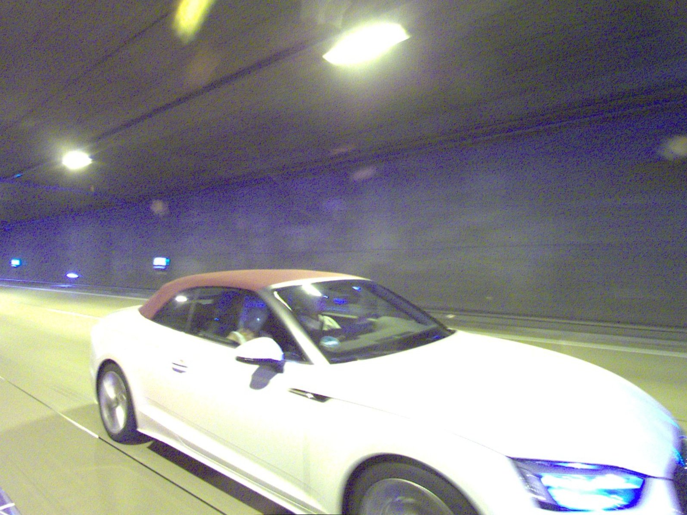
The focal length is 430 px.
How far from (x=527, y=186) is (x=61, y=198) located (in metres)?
22.0

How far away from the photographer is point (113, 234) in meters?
21.7

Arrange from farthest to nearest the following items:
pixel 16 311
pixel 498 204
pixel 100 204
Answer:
pixel 100 204 → pixel 16 311 → pixel 498 204

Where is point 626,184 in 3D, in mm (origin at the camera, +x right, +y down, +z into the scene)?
(5436, -1372, 8723)

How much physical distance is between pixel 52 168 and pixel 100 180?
6.45ft

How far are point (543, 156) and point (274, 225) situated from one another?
8385 millimetres

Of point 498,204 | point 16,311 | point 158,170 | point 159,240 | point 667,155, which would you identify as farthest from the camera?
point 159,240

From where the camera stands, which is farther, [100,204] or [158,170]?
[100,204]

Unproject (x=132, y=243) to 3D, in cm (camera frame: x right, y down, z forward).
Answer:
(-1047, -66, 2043)

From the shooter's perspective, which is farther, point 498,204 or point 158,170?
point 158,170

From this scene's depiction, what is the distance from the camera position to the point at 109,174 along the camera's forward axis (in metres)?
15.8

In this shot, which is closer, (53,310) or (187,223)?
(53,310)

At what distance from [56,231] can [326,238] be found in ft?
72.6

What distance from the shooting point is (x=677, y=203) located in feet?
27.3

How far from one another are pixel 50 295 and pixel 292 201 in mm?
13427

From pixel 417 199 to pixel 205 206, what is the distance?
9.38m

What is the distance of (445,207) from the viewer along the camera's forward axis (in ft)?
36.0

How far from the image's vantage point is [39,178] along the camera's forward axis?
1659cm

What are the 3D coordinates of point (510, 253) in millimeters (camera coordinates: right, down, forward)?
(3737, -89, 9970)

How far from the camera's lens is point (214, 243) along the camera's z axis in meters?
16.5

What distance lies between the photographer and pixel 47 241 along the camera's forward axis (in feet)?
88.4

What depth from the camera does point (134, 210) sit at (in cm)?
2046

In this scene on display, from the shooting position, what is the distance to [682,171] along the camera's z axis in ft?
27.2
